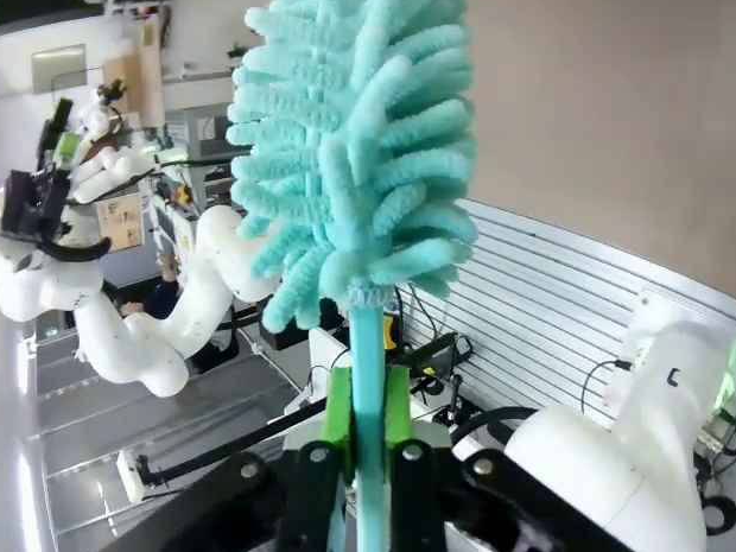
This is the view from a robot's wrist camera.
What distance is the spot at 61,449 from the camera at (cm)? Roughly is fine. 299 centimetres.
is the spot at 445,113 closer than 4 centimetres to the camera No.
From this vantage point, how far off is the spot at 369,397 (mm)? 119 millimetres.
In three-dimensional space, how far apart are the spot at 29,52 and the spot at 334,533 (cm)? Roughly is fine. 679 centimetres.
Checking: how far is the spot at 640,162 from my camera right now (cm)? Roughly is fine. 41 centimetres.
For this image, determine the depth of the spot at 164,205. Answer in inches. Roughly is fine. 102 inches.
